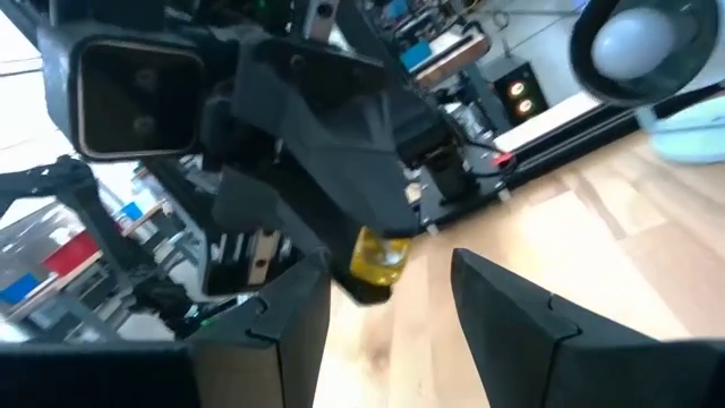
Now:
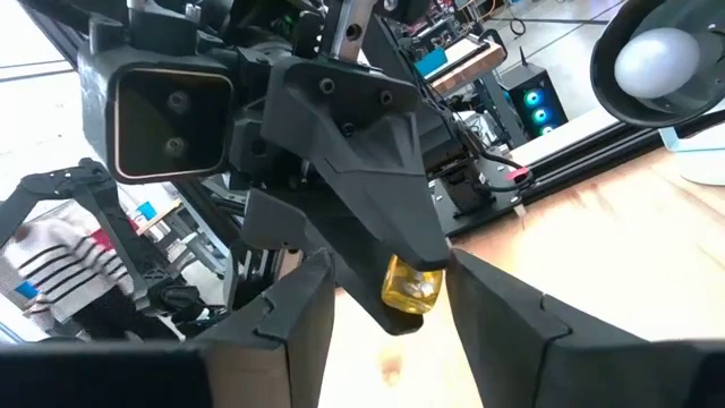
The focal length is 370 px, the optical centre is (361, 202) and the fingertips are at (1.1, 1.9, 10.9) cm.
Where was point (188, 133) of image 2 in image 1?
[157, 111]
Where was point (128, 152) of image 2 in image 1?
[94, 129]
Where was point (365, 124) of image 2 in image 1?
[336, 102]
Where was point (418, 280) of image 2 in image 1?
[386, 249]
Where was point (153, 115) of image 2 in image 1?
[120, 92]
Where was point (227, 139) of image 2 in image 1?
[198, 119]
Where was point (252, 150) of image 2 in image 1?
[223, 129]
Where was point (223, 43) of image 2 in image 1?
[193, 22]
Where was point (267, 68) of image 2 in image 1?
[237, 46]
